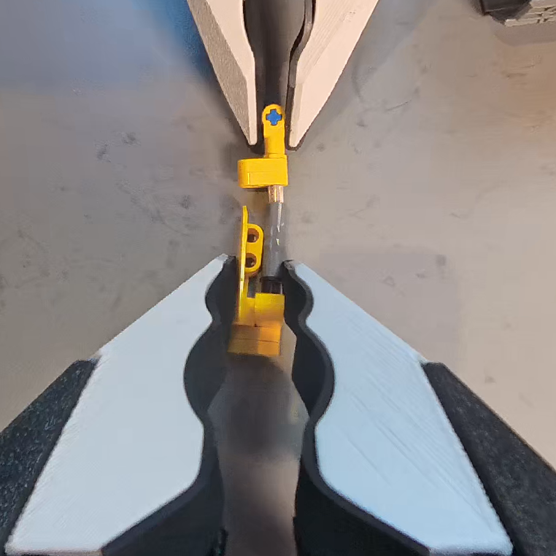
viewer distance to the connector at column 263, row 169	15.4 centimetres
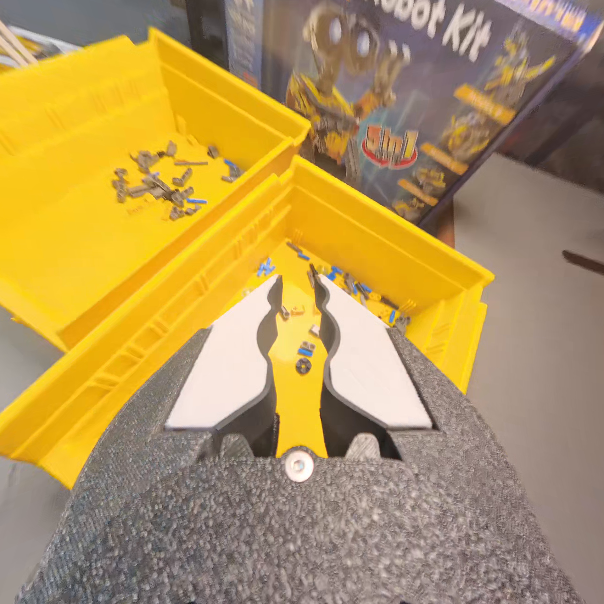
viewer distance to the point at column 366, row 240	26.2 centimetres
